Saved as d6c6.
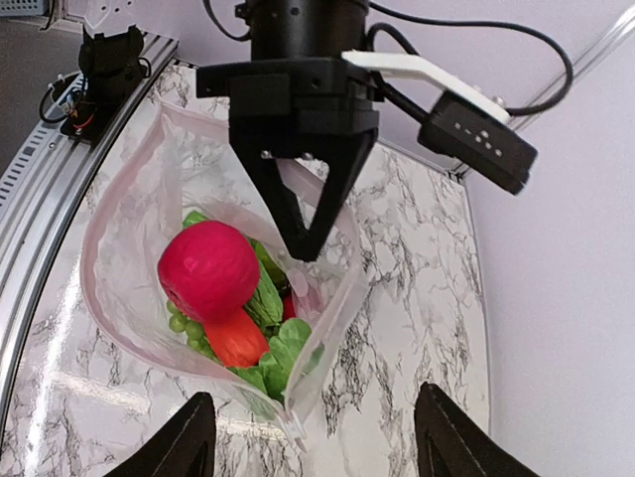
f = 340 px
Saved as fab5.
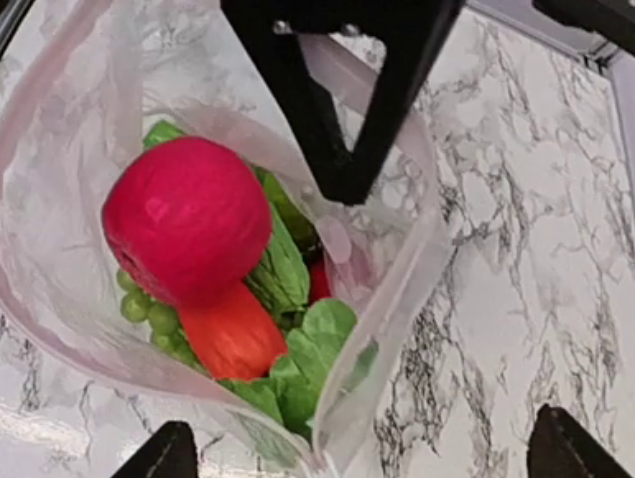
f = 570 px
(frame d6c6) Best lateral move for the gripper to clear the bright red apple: right.
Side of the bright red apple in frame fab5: left.
